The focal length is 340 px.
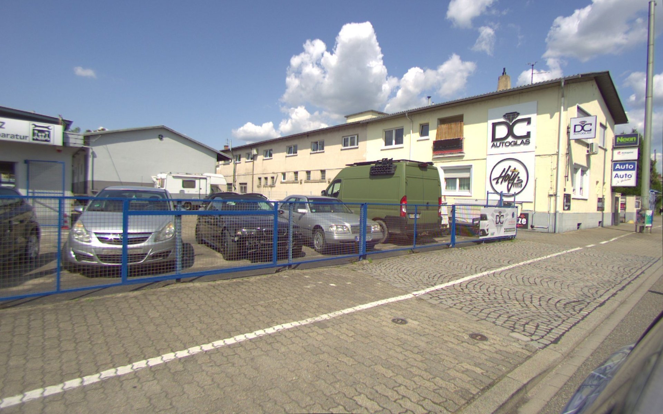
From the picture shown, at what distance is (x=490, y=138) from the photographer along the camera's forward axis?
1937 cm

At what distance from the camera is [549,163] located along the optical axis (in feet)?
56.4

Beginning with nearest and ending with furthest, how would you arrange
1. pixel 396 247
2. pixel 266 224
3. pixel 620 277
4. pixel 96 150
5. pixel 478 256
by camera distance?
pixel 266 224 < pixel 620 277 < pixel 478 256 < pixel 396 247 < pixel 96 150

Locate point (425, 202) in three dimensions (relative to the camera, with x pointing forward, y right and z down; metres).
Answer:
(10.74, 3.10, -0.01)

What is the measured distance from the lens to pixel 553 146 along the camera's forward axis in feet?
56.0

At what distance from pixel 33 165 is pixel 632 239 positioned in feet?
76.5

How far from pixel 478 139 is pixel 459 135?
3.70 feet

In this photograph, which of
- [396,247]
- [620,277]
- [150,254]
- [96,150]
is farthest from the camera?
[96,150]

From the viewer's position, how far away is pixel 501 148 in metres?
18.9

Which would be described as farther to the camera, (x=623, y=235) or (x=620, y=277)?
(x=623, y=235)

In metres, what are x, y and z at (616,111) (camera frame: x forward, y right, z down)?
(23.16, 19.55, -5.93)

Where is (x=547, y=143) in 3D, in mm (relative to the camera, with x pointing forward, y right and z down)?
(17284, 11092, -2916)

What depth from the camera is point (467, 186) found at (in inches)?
824

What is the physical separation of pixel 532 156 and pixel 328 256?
1490 cm

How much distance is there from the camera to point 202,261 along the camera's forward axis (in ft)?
22.8

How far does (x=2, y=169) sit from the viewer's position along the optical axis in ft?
53.6

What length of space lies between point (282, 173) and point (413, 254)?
28267mm

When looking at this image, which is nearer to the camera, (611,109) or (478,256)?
(478,256)

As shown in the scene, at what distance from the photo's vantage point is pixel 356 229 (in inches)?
334

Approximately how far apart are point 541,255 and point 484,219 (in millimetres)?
2343

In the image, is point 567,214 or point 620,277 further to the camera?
point 567,214

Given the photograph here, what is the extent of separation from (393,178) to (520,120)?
1184 cm

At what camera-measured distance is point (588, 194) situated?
19.4 m
